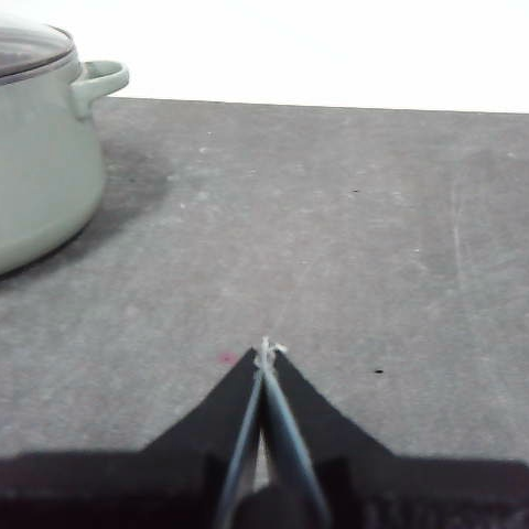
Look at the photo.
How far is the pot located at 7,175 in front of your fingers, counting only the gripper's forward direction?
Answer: 19.0 centimetres
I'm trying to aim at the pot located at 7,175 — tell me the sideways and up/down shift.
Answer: Left by 16.0 centimetres, then up by 1.1 centimetres
